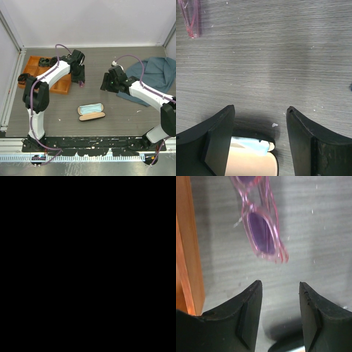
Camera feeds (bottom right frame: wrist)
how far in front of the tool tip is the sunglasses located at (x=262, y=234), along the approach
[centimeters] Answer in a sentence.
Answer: Projected onto the approach axis, the distance from the fingertips to the sunglasses located at (x=262, y=234) comes to 6.5 centimetres.
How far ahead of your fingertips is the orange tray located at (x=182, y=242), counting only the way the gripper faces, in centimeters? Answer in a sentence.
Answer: The remaining forward travel before the fingers are even with the orange tray located at (x=182, y=242) is 1.5 centimetres.
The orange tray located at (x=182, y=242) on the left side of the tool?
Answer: yes
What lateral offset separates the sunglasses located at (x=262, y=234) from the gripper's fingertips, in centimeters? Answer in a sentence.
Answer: The side offset from the fingertips to the sunglasses located at (x=262, y=234) works out to 2.1 centimetres left.
